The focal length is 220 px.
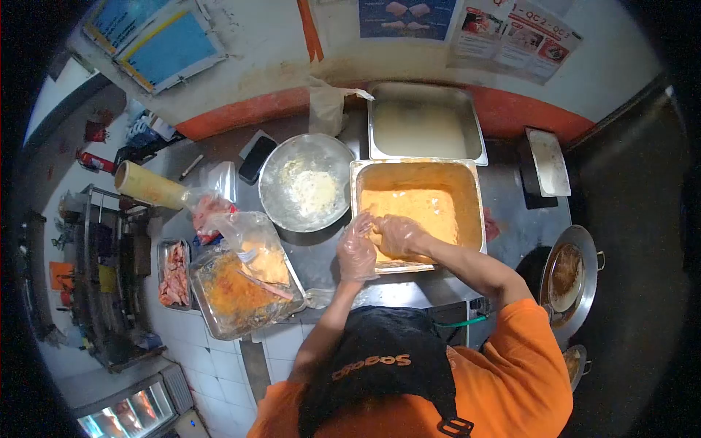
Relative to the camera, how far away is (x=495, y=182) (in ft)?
2.983

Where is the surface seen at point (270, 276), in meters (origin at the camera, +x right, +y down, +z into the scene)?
(-0.248, 0.159, 0.590)

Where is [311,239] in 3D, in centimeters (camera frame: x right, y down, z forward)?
(-13.3, 5.7, 64.2)

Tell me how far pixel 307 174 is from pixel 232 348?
5.098 ft

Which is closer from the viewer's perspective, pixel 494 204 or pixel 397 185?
pixel 397 185

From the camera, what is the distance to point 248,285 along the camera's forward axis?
628 mm

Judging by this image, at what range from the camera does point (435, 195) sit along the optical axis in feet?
2.138

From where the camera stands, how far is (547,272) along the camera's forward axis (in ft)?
1.992

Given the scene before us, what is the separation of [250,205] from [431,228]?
57.4 cm

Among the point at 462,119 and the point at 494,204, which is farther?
the point at 494,204

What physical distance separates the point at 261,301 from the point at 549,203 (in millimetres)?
1314

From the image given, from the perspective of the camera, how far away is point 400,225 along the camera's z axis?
531mm

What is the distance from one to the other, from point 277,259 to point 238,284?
19.7cm

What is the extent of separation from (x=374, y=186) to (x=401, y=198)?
91 mm

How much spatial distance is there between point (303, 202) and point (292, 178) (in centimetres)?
8.3

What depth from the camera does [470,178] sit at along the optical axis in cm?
51.8

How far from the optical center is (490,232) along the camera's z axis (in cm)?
90.4

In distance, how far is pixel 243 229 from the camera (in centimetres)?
50.5

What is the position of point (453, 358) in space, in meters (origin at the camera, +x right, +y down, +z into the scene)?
(0.135, 0.195, 0.250)

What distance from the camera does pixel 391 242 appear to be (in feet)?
1.718
